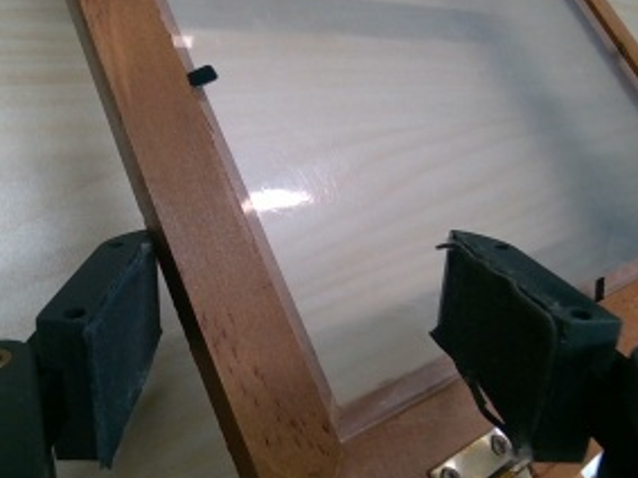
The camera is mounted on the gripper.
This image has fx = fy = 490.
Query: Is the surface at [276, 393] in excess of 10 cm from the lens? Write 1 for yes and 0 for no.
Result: 0
